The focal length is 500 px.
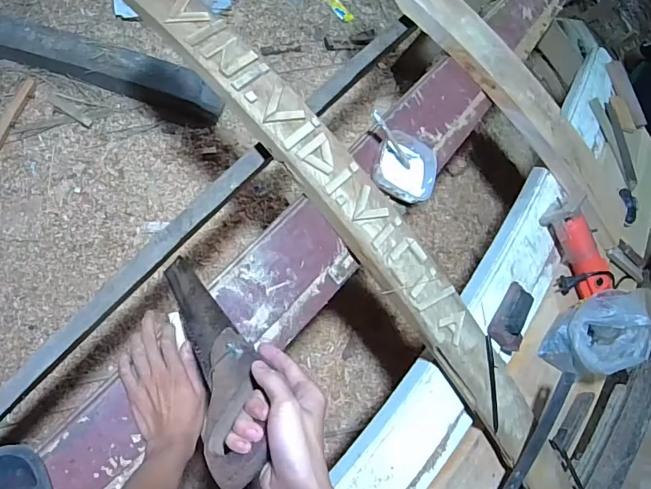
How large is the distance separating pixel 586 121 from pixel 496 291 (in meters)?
0.60

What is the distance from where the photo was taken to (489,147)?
150.1cm

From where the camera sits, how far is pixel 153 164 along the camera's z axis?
1.19m

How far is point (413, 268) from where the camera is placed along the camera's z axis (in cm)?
69.8

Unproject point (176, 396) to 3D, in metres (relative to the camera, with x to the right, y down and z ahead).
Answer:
(-0.165, 0.173, 0.523)

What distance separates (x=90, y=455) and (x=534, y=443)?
0.66m

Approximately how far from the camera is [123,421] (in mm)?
527

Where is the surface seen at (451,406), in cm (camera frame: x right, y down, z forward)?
(20.8, 24.4, 73.2)

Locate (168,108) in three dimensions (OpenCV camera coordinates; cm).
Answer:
(-40.0, -36.6, 122.8)

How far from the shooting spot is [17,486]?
16.44 inches

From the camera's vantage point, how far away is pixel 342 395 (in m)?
1.07

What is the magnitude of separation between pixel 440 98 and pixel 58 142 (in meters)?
0.92

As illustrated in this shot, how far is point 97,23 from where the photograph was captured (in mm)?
1261

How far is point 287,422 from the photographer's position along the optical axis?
1.198 feet

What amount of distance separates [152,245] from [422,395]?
1.471 feet

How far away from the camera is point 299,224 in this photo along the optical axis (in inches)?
26.40
